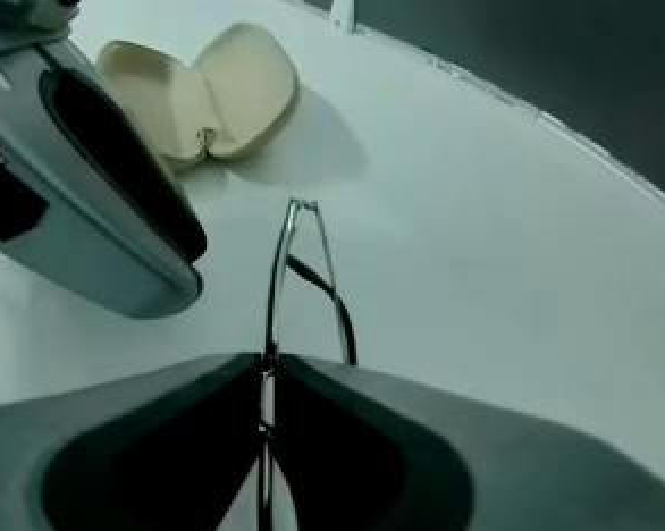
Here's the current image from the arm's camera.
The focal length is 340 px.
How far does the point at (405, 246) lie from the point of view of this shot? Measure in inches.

8.1in

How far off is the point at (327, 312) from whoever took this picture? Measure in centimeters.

17.1cm

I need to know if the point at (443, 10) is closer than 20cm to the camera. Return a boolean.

false

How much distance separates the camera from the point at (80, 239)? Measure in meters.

0.078m

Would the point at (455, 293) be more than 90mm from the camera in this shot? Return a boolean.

true

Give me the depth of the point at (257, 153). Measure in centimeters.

23.0cm

